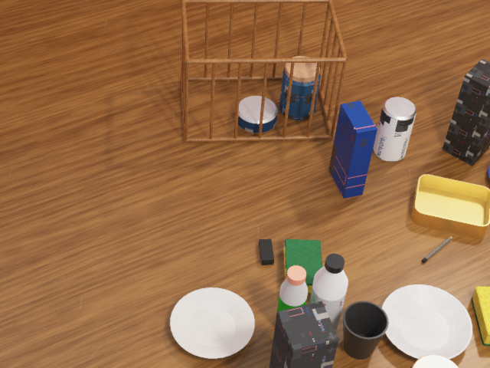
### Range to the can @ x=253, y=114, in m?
1.79 m

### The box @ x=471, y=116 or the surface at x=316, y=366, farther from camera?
the box @ x=471, y=116

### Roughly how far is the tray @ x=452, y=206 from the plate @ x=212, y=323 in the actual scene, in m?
0.54 m

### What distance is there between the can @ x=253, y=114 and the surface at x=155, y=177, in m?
0.24 m

